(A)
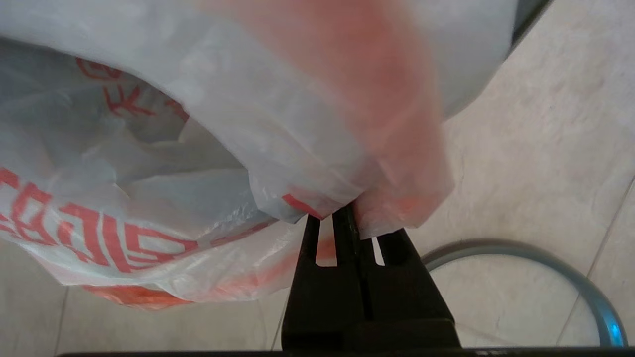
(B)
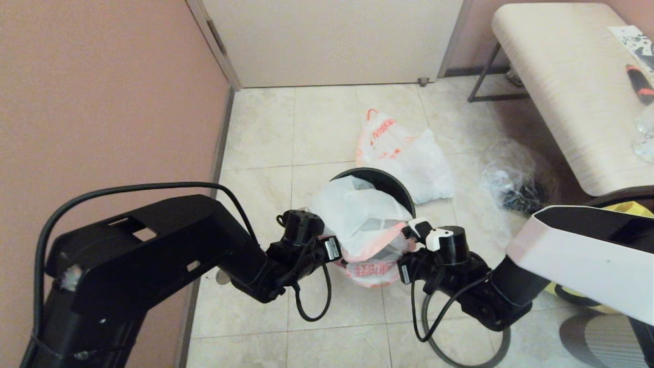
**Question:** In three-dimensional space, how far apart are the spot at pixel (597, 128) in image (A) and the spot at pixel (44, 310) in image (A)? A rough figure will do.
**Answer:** Straight line: 734 mm.

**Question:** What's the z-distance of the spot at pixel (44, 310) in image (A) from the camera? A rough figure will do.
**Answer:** Depth: 452 mm.

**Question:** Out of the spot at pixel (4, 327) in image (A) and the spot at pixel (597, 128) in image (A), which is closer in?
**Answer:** The spot at pixel (597, 128) in image (A) is closer to the camera.

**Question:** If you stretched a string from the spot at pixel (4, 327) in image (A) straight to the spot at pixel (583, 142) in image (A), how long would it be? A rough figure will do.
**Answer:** Looks like 789 mm.

